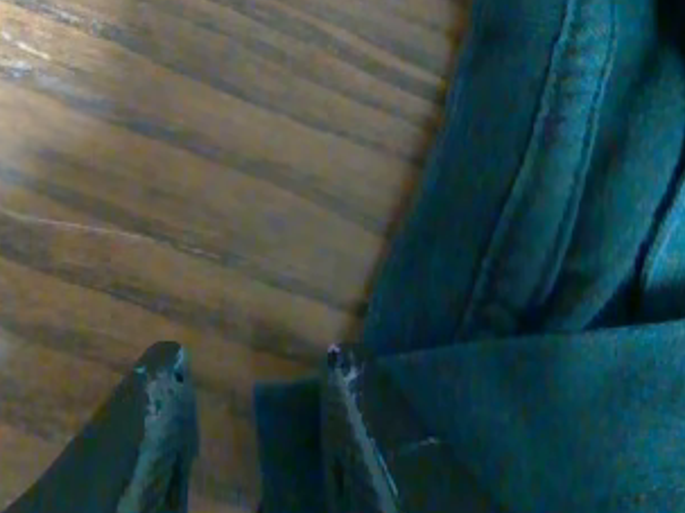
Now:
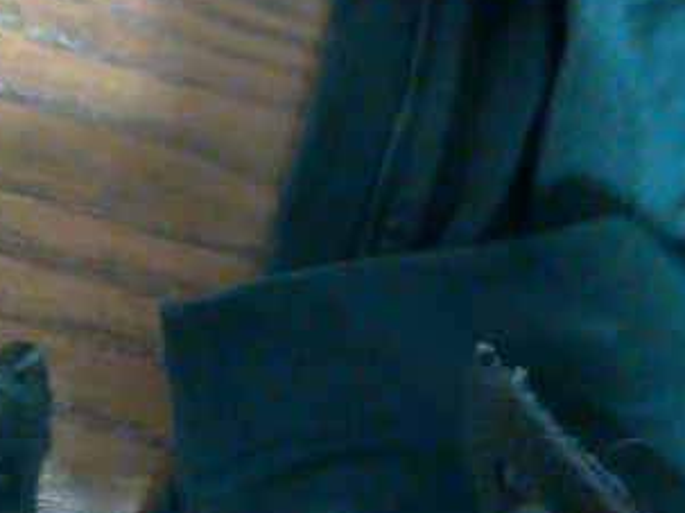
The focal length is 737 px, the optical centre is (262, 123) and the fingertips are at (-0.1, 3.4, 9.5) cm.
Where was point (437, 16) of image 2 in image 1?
[564, 82]
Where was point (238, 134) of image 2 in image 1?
[364, 187]
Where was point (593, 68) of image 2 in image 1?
out of view
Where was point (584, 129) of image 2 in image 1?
out of view
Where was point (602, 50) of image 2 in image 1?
out of view
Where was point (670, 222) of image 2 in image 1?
out of view
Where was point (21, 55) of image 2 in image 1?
[148, 82]
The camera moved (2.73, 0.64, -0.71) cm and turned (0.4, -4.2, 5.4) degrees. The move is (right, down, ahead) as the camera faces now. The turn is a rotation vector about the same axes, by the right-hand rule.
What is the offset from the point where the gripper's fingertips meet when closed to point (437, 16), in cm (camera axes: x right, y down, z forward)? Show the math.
Match in image 1: (564, 82)
Lens distortion: small
With the camera's turn undone = (564, 82) rotated by (-0.4, 4.2, -5.4) degrees = (624, 54)
Parallax in x = 624 - 437 = 187 px
Pixels from centre = 624 - 262 = 362 px
Depth = (focal length * move right - pixels from centre * move ahead) / parallax = (737 * 2.73 - 362 * (-0.71)) / 187 = (2012.01 - (-257.02)) / 187 = 2269.03 / 187 = 12.1 cm
Right of the camera = (x - centre x) * depth / focal length = (437 - 262) * 12.1 / 737 = 2.9 cm
Down from the camera = (y - centre y) * depth / focal length = (16 - 123) * 12.1 / 737 = -1.8 cm
Offset = (right, down, depth) - fingertips = (2.9, -1.8, 12.1) - (-0.1, 3.4, 9.5) = (3.0, -5.2, 2.6) cm
Between the fingers? no
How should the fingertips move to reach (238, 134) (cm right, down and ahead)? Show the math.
Match in image 1: (364, 187)
Lens distortion: small
With the camera's turn undone = (364, 187) rotated by (-0.4, 4.2, -5.4) degrees = (426, 180)
Parallax in x = 426 - 238 = 188 px
Pixels from centre = 426 - 262 = 164 px
Depth = (focal length * move right - pixels from centre * move ahead) / parallax = (737 * 2.73 - 164 * (-0.71)) / 188 = (2012.01 - (-116.44)) / 188 = 2128.45 / 188 = 11.3 cm
Right of the camera = (x - centre x) * depth / focal length = (238 - 262) * 11.3 / 737 = -0.4 cm
Down from the camera = (y - centre y) * depth / focal length = (134 - 123) * 11.3 / 737 = 0.2 cm
Offset = (right, down, depth) - fingertips = (-0.4, 0.2, 11.3) - (-0.1, 3.4, 9.5) = (-0.3, -3.2, 1.8) cm
Between the fingers? no
